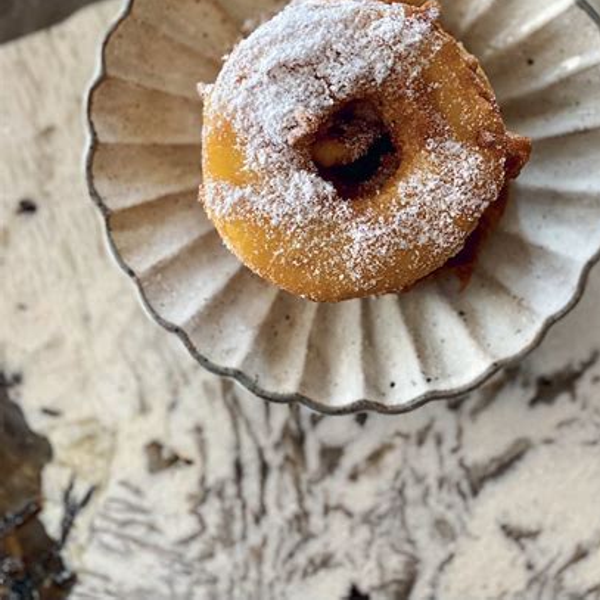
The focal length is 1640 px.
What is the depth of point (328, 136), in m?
0.47
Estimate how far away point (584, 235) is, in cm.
49.2
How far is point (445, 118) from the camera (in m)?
0.46
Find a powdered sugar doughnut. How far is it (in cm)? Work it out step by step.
Position in the image: (395, 179)
Opposite edges: (221, 235), (475, 61)
Span in the image = sqrt((475 - 221)**2 + (235 - 61)**2) = 308 px
Real span ~ 8.6 cm
Depth = focal length * real span / span in the image = 1640 * 8.6 / 308 = 45.8 cm
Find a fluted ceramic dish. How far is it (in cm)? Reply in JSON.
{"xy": [481, 14], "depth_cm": 50.3}
